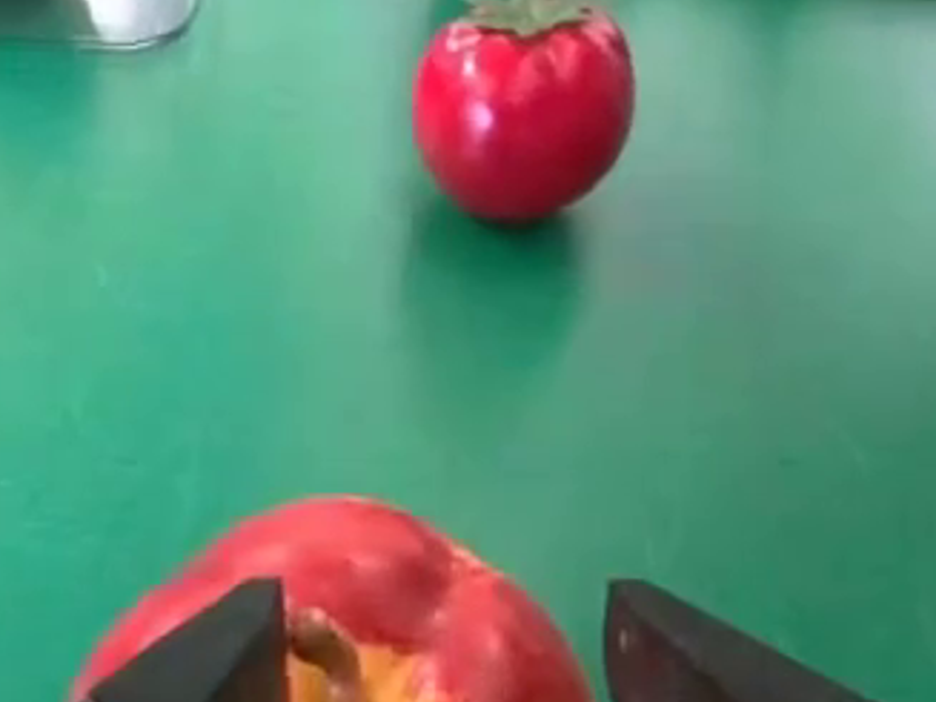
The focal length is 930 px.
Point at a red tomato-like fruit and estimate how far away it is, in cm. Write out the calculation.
Pixel: (522, 104)
Edges: (416, 103), (631, 103)
Size in the image = 631 - 416 = 215 px
Real size ≈ 6.4 cm
Distance = focal length · real size / size in the image = 930 · 6.4 / 215 = 27.7 cm
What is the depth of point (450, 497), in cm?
23.8
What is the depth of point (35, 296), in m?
0.280
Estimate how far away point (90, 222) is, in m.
0.303
